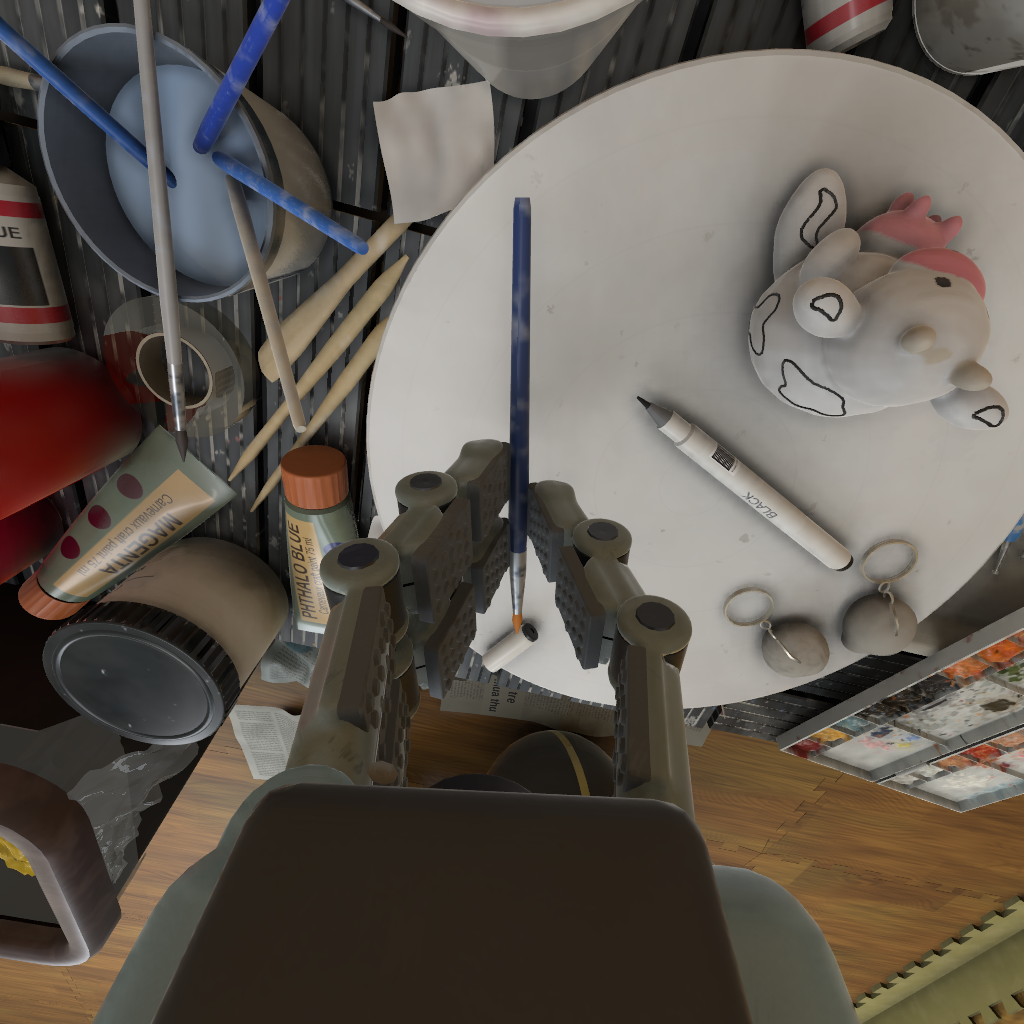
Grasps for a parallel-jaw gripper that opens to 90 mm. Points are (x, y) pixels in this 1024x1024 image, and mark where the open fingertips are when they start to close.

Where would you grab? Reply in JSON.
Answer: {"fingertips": [[776, 433], [984, 175]]}

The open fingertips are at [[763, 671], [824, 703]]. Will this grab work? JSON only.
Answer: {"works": false, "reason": "misses"}

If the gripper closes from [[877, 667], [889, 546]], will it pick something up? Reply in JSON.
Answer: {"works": true}

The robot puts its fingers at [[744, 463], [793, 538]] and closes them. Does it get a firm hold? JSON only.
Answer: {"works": false, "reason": "too_narrow"}

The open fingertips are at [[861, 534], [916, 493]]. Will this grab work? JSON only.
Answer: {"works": false, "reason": "misses"}

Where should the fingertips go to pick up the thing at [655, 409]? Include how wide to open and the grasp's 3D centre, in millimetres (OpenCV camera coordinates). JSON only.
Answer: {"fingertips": [[717, 510], [778, 454]], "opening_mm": 34, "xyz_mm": [102, -12, 212]}

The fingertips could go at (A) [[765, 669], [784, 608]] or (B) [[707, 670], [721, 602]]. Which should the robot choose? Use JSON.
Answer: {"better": "A", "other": "misses"}

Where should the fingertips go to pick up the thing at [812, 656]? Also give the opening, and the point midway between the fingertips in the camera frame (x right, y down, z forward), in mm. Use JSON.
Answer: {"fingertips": [[770, 687], [809, 585]], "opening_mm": 70, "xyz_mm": [142, 66, 250]}

